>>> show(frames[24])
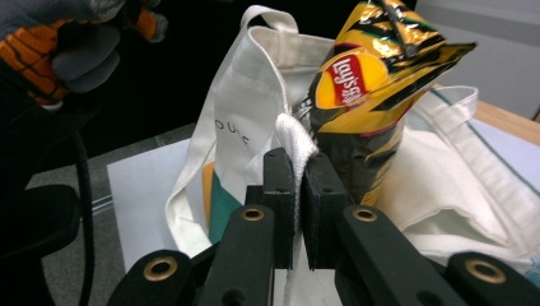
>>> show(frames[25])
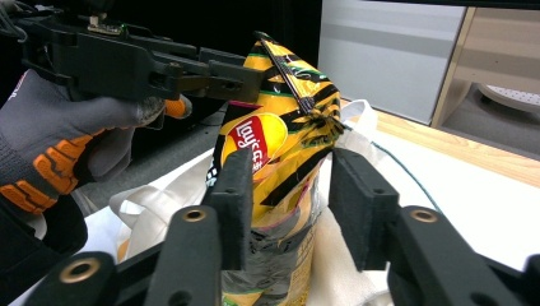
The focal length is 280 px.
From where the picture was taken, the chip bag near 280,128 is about 16 cm away.
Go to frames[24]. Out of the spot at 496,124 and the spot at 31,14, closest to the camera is the spot at 31,14.
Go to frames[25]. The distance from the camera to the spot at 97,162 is 19 cm.
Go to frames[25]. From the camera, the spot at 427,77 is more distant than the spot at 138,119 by 113 cm.
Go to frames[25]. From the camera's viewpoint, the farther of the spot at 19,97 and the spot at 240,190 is the spot at 19,97.
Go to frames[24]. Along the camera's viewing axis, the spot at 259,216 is 7 cm out.
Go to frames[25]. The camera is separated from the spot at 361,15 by 138 cm.
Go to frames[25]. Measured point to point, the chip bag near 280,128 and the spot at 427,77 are 141 cm apart.
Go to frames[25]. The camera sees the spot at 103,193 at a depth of 120 cm.
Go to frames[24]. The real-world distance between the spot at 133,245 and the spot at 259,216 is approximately 26 cm.
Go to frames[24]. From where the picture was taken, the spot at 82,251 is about 107 cm away.
